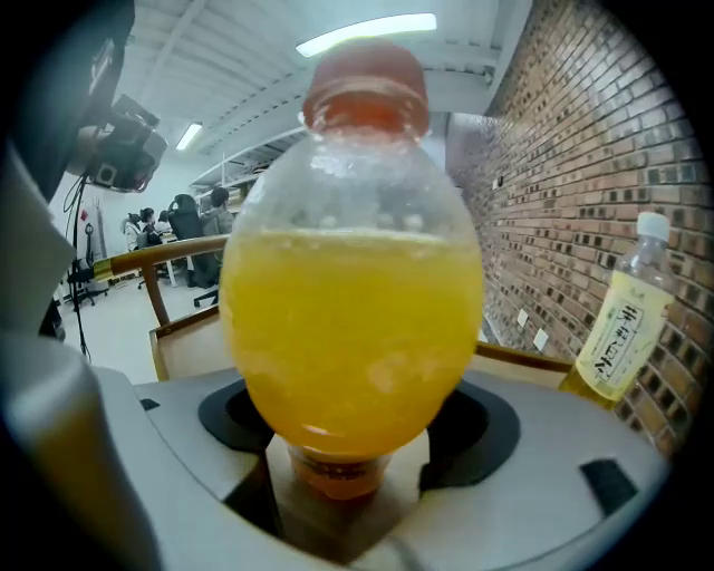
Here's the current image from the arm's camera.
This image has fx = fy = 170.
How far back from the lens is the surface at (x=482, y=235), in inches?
Approx. 66.9 in.
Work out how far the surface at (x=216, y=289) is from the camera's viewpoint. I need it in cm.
Approx. 138.4 cm.
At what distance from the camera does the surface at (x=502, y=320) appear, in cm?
Approx. 105.0 cm.
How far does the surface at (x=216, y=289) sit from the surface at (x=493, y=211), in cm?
Approx. 296.6 cm.
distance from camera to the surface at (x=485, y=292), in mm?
Approx. 1454 mm.
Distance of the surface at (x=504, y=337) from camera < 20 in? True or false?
False.
